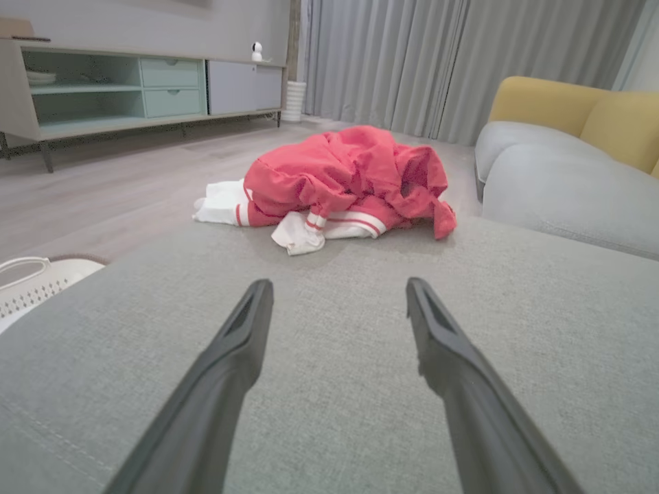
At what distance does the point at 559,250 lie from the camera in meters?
0.381

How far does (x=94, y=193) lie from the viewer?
1.345 m

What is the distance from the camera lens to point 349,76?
3709 mm

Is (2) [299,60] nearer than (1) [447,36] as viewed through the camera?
No

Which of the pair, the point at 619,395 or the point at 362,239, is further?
the point at 362,239

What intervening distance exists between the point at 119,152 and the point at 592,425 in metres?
2.210

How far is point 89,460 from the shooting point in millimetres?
170

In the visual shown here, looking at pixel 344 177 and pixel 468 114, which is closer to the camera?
pixel 344 177

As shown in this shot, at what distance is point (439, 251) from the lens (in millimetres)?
346

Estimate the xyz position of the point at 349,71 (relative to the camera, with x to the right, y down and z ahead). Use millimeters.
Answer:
(225, -1900, 3693)

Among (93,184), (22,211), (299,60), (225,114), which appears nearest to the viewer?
(22,211)

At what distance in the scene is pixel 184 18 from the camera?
7.344ft

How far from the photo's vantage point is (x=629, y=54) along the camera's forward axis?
2671 millimetres

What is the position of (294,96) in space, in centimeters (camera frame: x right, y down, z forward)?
(-32.8, -142.2, 323.1)

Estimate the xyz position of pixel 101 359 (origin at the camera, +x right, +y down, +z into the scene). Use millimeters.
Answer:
(-148, 73, 215)

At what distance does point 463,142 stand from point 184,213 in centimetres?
311.9

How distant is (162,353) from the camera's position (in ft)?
0.716

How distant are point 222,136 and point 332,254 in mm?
2399

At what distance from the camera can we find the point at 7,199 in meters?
1.222

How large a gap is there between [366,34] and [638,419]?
4.024 metres

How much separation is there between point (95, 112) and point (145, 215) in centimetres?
98.2

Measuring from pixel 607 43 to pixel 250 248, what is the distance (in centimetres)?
392.1

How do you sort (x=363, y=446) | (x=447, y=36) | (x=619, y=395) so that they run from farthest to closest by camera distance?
(x=447, y=36) > (x=619, y=395) > (x=363, y=446)
